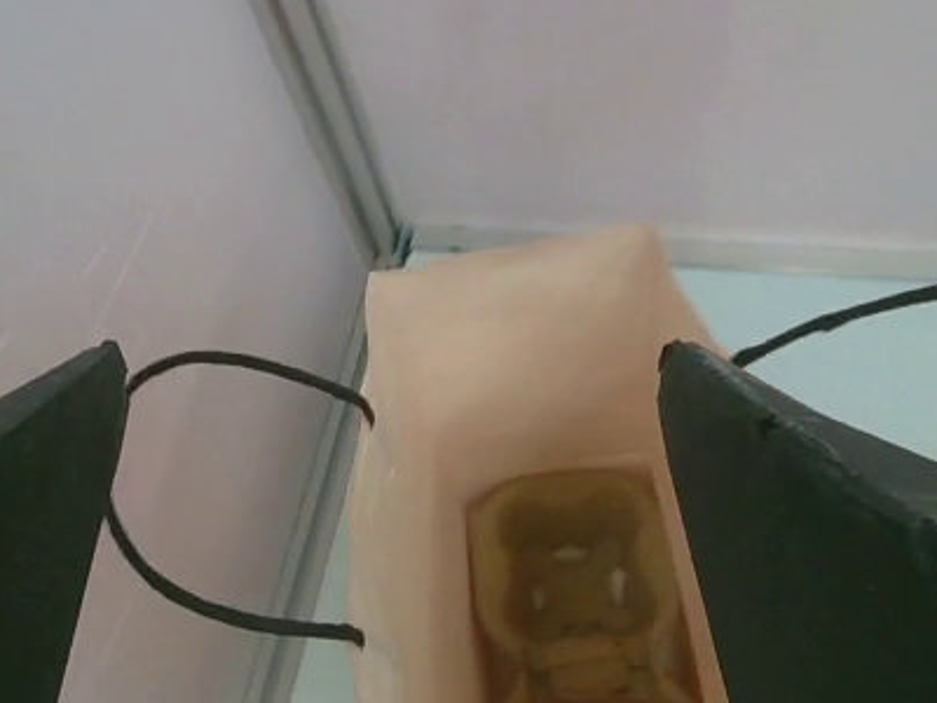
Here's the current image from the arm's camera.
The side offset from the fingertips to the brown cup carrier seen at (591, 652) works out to 10 centimetres to the right.
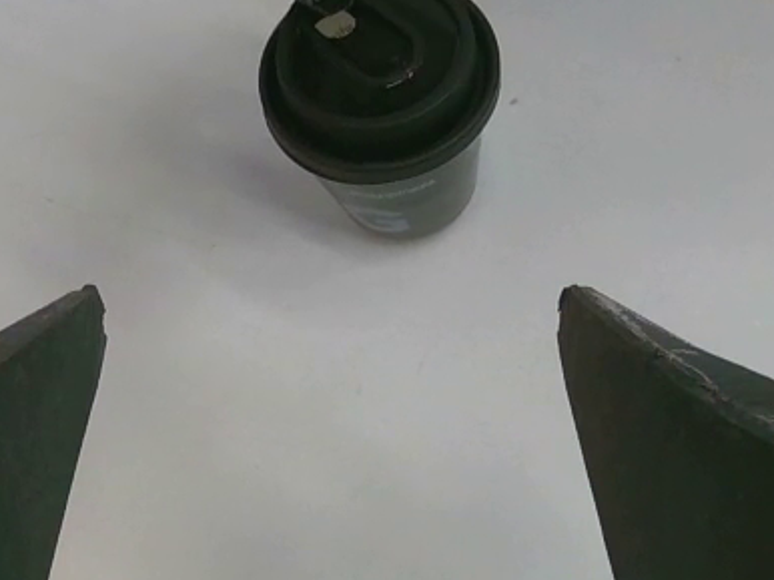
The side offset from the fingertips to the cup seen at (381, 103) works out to 2 centimetres to the right.
